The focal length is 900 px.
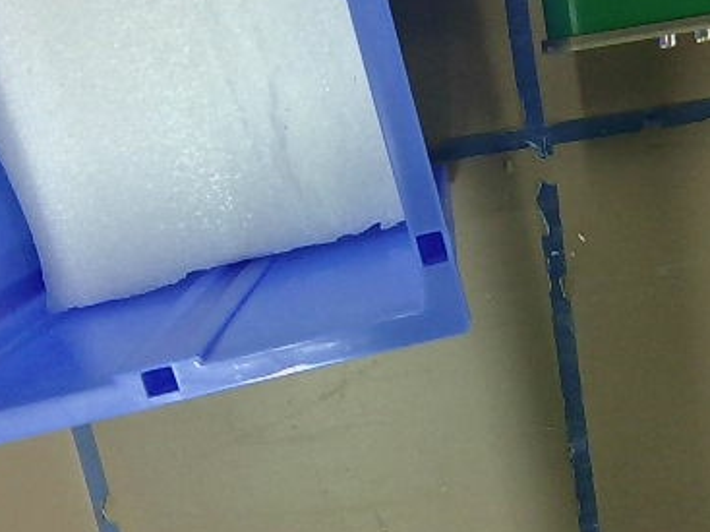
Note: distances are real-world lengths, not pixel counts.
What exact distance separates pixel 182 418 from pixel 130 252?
0.10m

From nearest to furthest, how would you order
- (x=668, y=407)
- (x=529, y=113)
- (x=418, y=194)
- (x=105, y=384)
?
(x=418, y=194) → (x=105, y=384) → (x=529, y=113) → (x=668, y=407)

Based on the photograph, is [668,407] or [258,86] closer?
[258,86]

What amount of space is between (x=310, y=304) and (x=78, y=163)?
131 mm

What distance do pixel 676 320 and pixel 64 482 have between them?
308 millimetres

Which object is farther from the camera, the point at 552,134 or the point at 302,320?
the point at 552,134

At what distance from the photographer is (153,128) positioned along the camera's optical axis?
37.8 cm

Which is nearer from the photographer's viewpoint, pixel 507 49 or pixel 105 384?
pixel 105 384

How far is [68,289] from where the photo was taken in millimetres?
398

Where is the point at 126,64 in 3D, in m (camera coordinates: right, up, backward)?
(-0.091, 0.081, -0.372)

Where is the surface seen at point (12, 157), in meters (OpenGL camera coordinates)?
(-0.139, 0.044, -0.386)

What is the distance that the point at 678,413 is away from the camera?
42.4cm

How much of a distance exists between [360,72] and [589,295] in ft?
0.49

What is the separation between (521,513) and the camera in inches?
17.53

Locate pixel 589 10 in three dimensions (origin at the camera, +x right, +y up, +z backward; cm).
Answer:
(8.5, 9.3, -31.9)

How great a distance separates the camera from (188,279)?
0.39m

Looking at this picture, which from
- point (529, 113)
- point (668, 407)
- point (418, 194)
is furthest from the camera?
point (668, 407)

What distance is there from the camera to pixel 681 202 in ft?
1.30

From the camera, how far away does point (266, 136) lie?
14.75 inches

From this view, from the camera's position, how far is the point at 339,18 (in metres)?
0.36

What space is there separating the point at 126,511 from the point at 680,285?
29.3 centimetres

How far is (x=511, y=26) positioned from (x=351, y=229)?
0.369ft

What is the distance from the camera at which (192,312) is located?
35.4cm
